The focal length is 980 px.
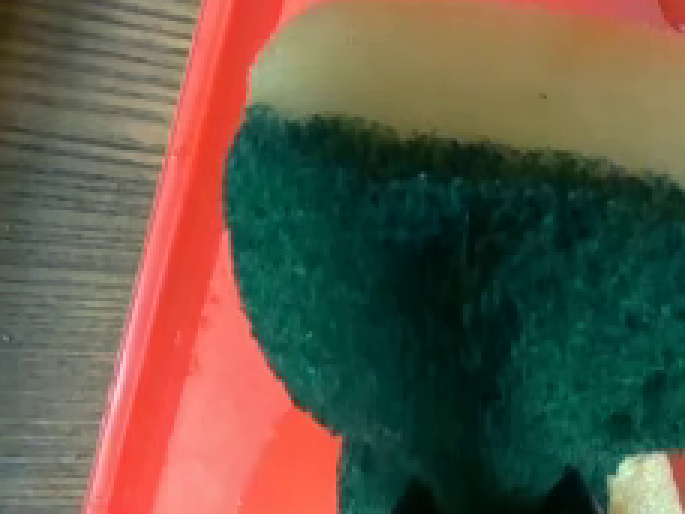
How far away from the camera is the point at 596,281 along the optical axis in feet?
0.26

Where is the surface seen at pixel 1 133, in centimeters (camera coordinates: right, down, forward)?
(-5.3, -2.0, 16.4)

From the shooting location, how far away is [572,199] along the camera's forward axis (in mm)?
78

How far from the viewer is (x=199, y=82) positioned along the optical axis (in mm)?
164

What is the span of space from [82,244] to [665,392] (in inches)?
4.59

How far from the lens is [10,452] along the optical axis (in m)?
0.19

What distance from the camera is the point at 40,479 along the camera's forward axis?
0.20 meters

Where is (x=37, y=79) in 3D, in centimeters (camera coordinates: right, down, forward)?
(-4.7, -2.8, 16.1)

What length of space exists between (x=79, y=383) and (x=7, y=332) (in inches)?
0.64

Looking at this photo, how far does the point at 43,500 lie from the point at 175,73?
0.289ft

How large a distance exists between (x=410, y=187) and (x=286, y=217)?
1.3cm

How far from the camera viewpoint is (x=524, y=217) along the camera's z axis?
7.8 centimetres

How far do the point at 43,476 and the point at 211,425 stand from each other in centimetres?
3.2

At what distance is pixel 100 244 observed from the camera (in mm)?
176

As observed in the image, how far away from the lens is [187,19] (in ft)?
0.53

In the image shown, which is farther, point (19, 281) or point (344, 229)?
point (19, 281)

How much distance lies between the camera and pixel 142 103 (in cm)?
16.5

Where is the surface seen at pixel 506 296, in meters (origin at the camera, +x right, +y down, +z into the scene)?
(0.014, 0.003, 0.081)

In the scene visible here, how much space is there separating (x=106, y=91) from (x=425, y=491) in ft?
0.33
